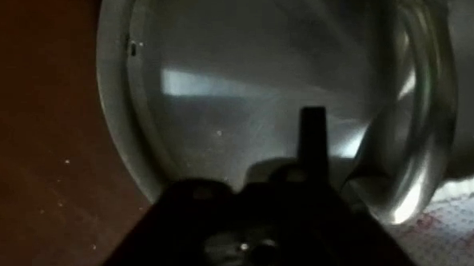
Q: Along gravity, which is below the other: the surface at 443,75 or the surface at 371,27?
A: the surface at 371,27
